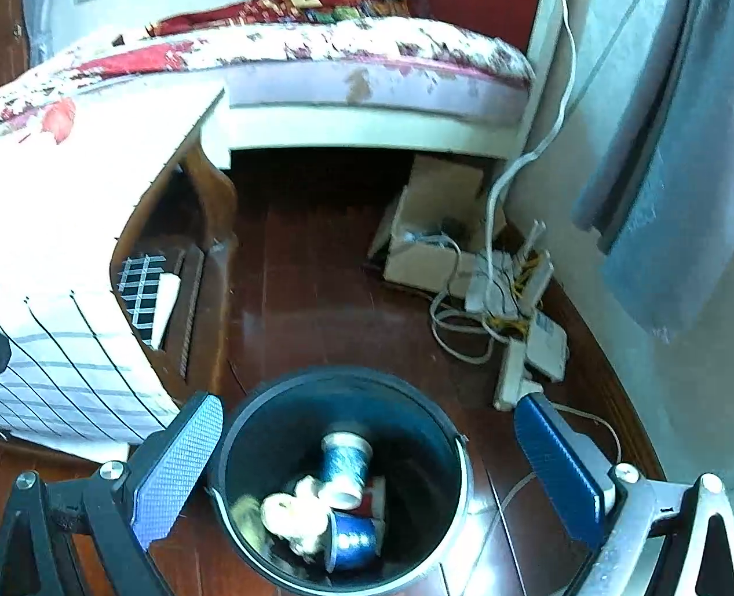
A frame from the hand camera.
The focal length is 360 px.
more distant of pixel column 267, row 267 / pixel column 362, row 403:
pixel column 267, row 267
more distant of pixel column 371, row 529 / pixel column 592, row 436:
pixel column 592, row 436
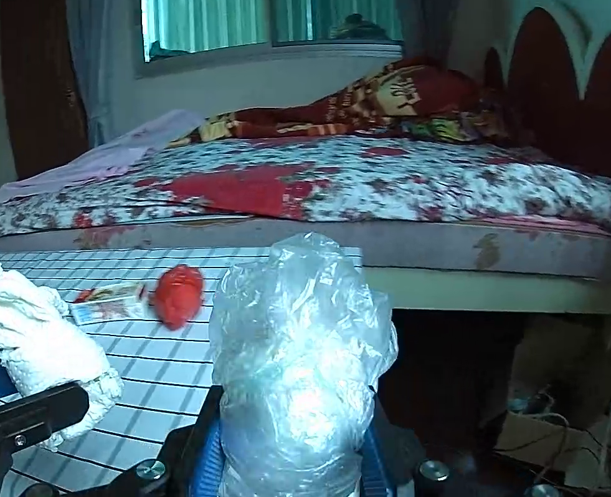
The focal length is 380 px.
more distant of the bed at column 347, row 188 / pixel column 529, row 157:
pixel column 529, row 157
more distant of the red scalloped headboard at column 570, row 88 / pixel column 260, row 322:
the red scalloped headboard at column 570, row 88
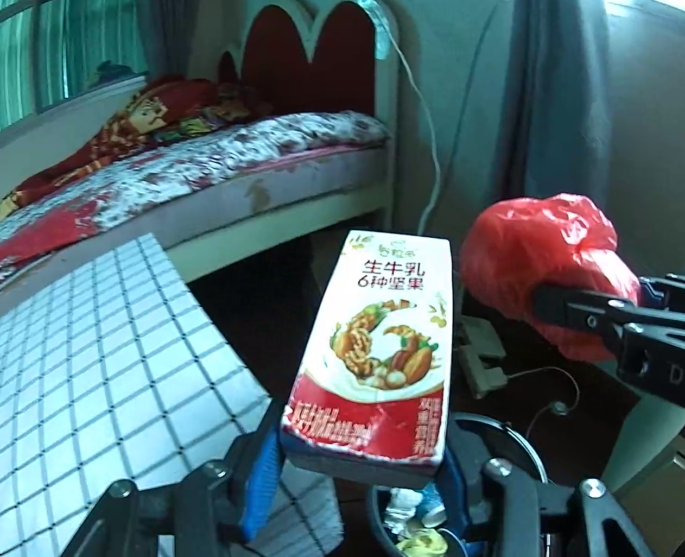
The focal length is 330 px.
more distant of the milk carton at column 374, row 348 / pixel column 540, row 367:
pixel column 540, row 367
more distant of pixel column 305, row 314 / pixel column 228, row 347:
pixel column 305, row 314
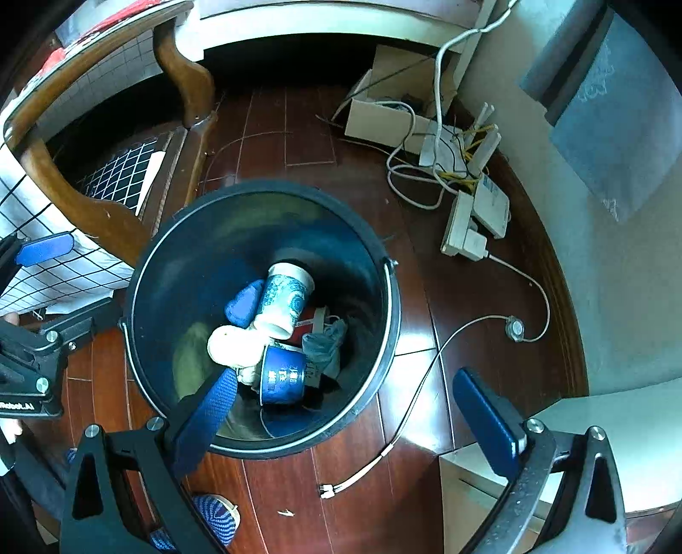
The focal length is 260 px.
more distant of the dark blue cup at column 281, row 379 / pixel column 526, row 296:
pixel column 526, row 296
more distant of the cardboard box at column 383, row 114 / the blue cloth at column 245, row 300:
the cardboard box
